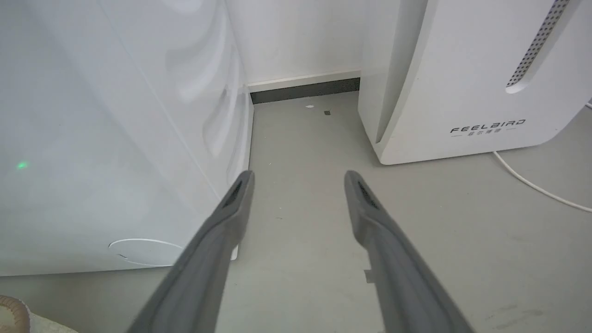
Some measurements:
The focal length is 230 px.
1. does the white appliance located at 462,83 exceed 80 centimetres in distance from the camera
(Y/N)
N
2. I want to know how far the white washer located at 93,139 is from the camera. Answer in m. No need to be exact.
0.17 metres or so.
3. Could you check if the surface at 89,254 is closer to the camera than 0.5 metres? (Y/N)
Y
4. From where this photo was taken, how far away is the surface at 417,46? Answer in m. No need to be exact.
Approximately 0.30 metres.
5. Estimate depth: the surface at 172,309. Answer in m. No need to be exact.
It's 0.05 metres away.
